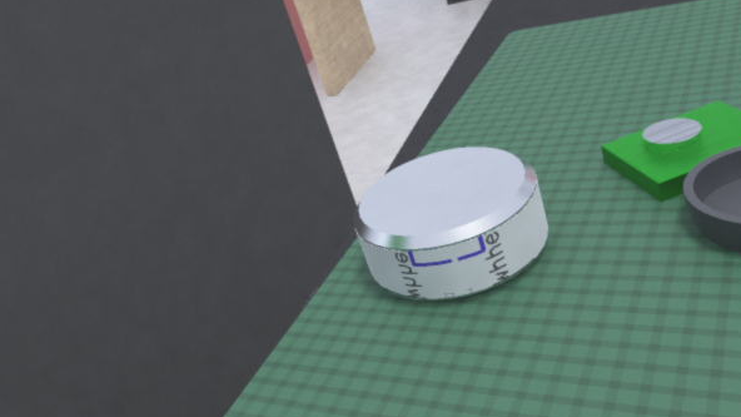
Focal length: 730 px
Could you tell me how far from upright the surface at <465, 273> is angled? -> 0 degrees.
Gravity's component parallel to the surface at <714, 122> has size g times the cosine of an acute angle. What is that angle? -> 90 degrees.
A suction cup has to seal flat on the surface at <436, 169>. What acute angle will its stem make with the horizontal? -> 90 degrees.
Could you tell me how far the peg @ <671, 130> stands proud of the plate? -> 0.6 cm.
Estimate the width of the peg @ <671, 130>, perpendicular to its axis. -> 2.5 cm.
